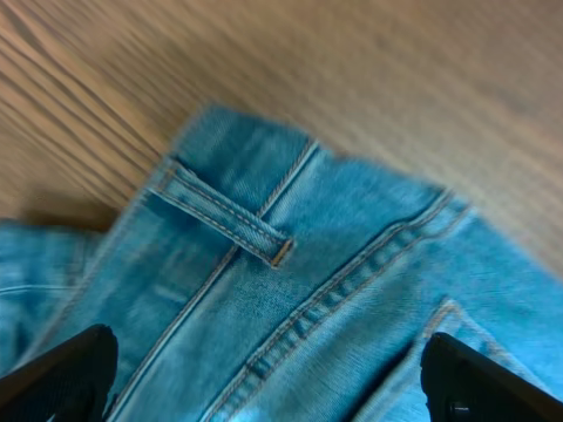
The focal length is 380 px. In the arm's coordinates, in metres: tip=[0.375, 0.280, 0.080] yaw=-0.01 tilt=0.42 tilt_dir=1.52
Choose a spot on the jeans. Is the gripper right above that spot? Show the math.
Jeans: pixel (283, 267)
Spot straight below the gripper: (267, 277)
Offset right in the image ≈ 0.008 m
Offset up in the image ≈ 0.005 m
Image right, in the arm's axes = (cos(yaw), sin(yaw)) = (cos(-0.01), sin(-0.01)) = (1.000, -0.010)
Image up, in the arm's axes = (-sin(yaw), cos(yaw)) = (0.010, 1.000)
Move = offset right × image right + offset up × image up = 0.008 × (1.000, -0.010) + 0.005 × (0.010, 1.000) = (0.008, 0.005) m
New position = tip + move = (0.375, 0.280) + (0.008, 0.005) = (0.383, 0.285) m
Distance to move = √(0.008² + 0.005²) = 0.009 m
Lined up (within 0.02 m)? 0.009 < 0.02, so yes
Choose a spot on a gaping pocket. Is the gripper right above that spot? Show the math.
Gaping pocket: pixel (397, 400)
Spot straight below the gripper: (267, 277)
Offset right in the image ≈ 0.063 m
Offset up in the image ≈ -0.058 m
Image right, in the arm's axes = (cos(yaw), sin(yaw)) = (cos(-0.01), sin(-0.01)) = (1.000, -0.010)
Image up, in the arm's axes = (-sin(yaw), cos(yaw)) = (0.010, 1.000)
Move = offset right × image right + offset up × image up = 0.063 × (1.000, -0.010) + (-0.058) × (0.010, 1.000) = (0.062, -0.059) m
New position = tip + move = (0.375, 0.280) + (0.062, -0.059) = (0.437, 0.221) m
Distance to move = √(0.062² + (-0.059)²) = 0.086 m
Lined up (within 0.02 m)? 0.086 ≥ 0.02, so no
